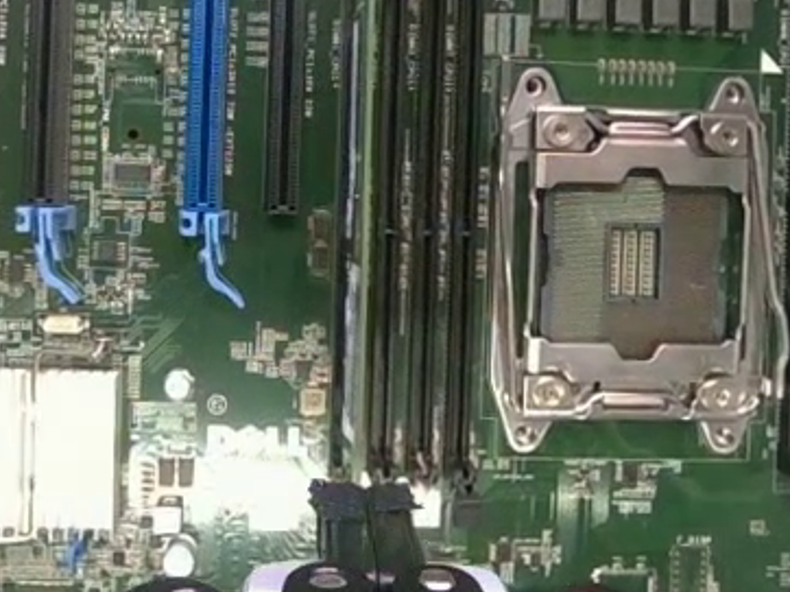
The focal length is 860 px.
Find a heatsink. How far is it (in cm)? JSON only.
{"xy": [29, 437], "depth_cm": 22.0}
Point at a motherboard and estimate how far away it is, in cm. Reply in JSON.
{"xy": [422, 92], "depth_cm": 23.2}
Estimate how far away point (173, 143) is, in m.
0.230
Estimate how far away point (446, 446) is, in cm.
23.2
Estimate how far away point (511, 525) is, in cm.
23.5
